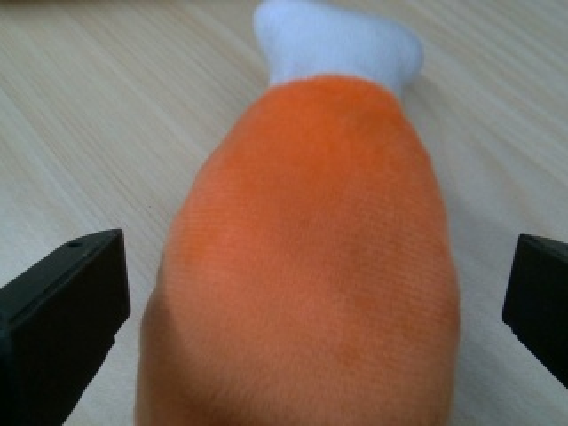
### Please verify whether the lens is less than 10 cm from the point at [425, 276].
yes

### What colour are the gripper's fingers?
The gripper's fingers are black.

### Need depth of the orange plush toy at pixel [309, 258] from the camera.
around 8.0 cm

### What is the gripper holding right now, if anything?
Nothing, as far as can be seen

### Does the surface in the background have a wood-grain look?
Yes, the surface has a light wood-grain pattern.

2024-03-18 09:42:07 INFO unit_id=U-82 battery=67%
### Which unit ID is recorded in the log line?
U-82

### Estimate the distance that separates the point at [373, 323] and the orange plush toy at pixel [309, 258].
around 1.8 cm

